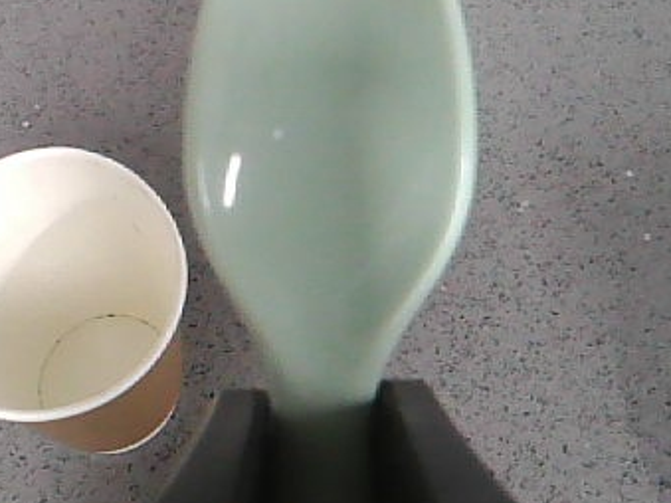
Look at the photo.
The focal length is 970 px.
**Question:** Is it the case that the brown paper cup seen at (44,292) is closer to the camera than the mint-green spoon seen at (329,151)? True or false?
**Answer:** False

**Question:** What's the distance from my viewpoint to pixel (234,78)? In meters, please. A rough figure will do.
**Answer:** 0.12

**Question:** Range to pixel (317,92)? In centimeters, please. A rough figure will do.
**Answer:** 12

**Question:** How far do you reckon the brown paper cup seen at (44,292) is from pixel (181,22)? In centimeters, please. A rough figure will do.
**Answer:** 17

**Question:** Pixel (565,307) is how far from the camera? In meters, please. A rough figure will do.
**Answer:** 0.44

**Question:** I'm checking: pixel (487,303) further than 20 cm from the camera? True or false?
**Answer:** True

